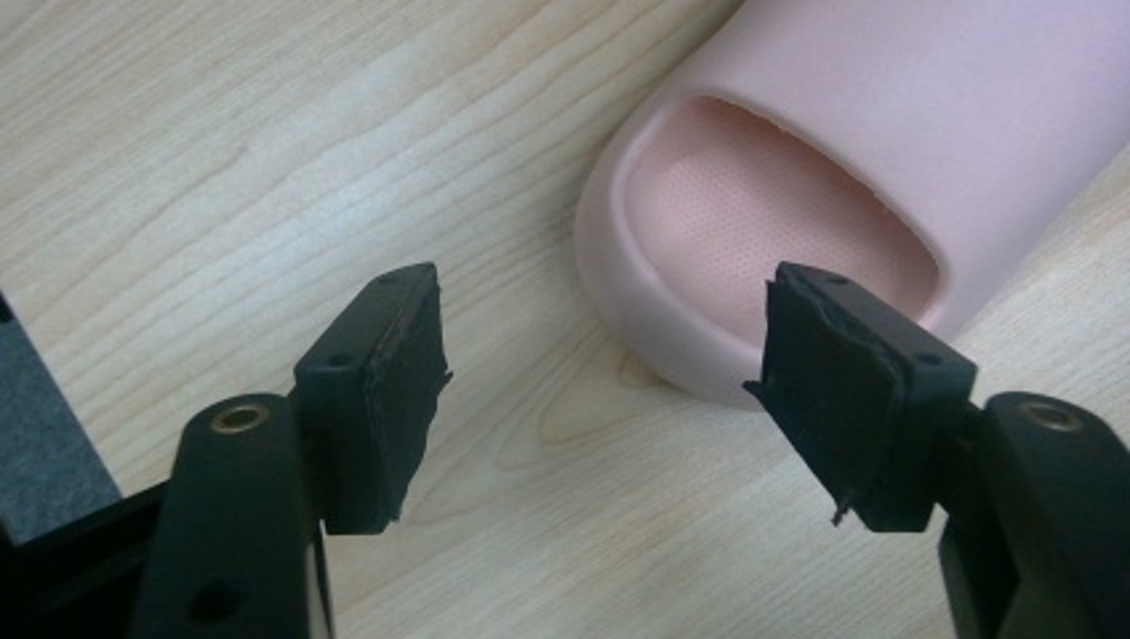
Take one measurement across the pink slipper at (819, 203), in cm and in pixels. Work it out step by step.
Real size ≈ 12.2 cm
Edges: (582, 203), (1067, 203)
Apparent size = 1067 - 582 = 485 px
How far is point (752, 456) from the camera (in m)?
0.175
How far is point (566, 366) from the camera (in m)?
0.178
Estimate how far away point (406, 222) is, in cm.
18.2
